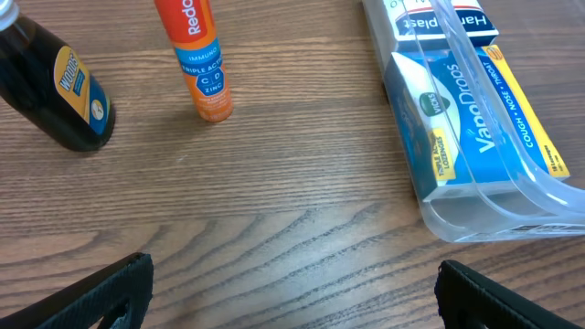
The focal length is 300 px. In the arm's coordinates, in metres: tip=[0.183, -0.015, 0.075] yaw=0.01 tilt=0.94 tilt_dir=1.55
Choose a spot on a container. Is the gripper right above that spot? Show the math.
Container: pixel (515, 220)
Where the gripper would land: (286, 293)
Offset right in the picture ~ 0.117 m
Offset up in the picture ~ 0.032 m
Picture right, in the arm's axes = (cos(yaw), sin(yaw)) = (cos(0.01), sin(0.01)) = (1.000, 0.010)
Picture up, in the arm's axes = (-sin(yaw), cos(yaw)) = (-0.010, 1.000)
Move = offset right * picture right + offset up * picture up = 0.117 * (1.000, 0.010) + 0.032 * (-0.010, 1.000) = (0.117, 0.033) m
Target = tip + move = (0.183, -0.015) + (0.117, 0.033) = (0.300, 0.018) m
Length of the move = sqrt(0.117**2 + 0.033**2) = 0.122 m
Lined up (within 0.02 m)? 0.122 >= 0.02, so no
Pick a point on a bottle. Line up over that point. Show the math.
Bottle: pixel (51, 90)
Where the gripper would land: (286, 293)
Offset right in the picture ~ -0.133 m
Offset up in the picture ~ 0.098 m
Picture right, in the arm's axes = (cos(yaw), sin(yaw)) = (cos(0.01), sin(0.01)) = (1.000, 0.010)
Picture up, in the arm's axes = (-sin(yaw), cos(yaw)) = (-0.010, 1.000)
Move = offset right * picture right + offset up * picture up = -0.133 * (1.000, 0.010) + 0.098 * (-0.010, 1.000) = (-0.134, 0.097) m
Target = tip + move = (0.183, -0.015) + (-0.134, 0.097) = (0.049, 0.082) m
Length of the move = sqrt((-0.134)**2 + 0.097**2) = 0.165 m
Lined up already (within 0.02 m)? 0.165 >= 0.02, so no
